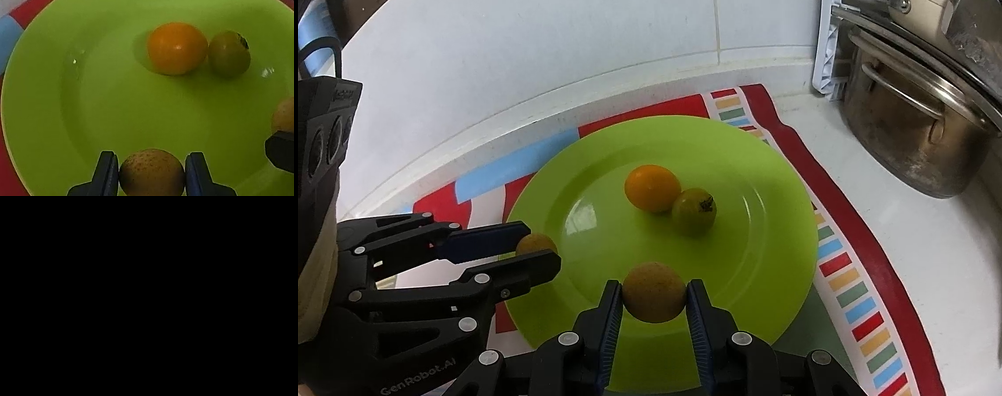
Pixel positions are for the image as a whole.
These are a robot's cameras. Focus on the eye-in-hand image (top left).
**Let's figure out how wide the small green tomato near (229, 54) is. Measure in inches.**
about 1 in

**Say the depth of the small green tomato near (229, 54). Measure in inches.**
about 7 in

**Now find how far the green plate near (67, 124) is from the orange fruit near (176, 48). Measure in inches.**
about 3 in

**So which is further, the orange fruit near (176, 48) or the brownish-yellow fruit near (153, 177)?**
the orange fruit

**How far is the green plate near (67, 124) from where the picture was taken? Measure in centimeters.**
about 16 cm

